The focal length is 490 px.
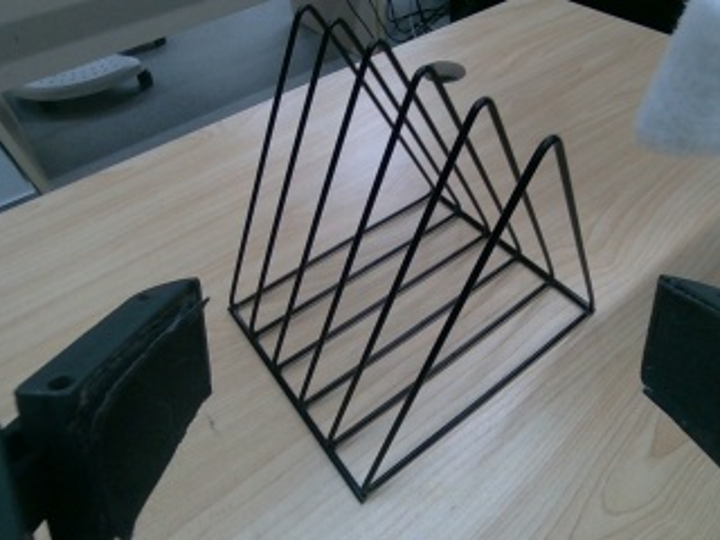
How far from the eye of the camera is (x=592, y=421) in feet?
0.89

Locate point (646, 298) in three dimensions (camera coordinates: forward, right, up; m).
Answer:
(0.323, 0.193, -0.019)

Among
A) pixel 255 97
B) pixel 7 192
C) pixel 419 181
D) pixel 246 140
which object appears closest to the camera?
pixel 419 181

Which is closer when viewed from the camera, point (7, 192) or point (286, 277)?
point (286, 277)

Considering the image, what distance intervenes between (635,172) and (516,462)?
0.28m

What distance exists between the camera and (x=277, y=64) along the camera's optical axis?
1808 millimetres

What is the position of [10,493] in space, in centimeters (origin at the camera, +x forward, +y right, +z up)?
(4.7, -3.4, -2.2)

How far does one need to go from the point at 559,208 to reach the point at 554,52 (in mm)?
264

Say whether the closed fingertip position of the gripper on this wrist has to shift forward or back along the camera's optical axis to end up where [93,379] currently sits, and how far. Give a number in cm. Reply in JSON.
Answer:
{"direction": "back", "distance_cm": 5.1}

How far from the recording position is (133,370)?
2.65 inches

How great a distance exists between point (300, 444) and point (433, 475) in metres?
0.08

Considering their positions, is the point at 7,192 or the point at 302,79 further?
the point at 302,79

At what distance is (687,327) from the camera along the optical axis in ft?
0.24

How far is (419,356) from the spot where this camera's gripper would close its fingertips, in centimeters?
20.5

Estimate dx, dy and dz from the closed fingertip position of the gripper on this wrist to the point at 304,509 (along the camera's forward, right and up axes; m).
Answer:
(0.144, -0.042, -0.120)

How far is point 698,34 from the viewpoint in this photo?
194 mm

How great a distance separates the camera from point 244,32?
201.0 cm

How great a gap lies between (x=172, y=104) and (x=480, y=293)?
1638 millimetres

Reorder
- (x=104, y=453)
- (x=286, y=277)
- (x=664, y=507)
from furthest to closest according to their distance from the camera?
(x=286, y=277) → (x=664, y=507) → (x=104, y=453)

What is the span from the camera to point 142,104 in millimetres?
1696

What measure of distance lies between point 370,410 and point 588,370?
0.14m

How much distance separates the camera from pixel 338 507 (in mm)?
256

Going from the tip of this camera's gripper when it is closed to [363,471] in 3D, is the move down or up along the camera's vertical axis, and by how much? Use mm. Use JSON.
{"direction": "down", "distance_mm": 104}

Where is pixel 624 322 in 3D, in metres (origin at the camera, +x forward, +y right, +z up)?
(0.312, 0.172, -0.034)

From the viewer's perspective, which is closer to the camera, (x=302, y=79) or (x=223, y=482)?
(x=223, y=482)

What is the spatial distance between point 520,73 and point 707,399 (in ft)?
1.72

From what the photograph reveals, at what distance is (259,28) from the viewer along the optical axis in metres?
2.02
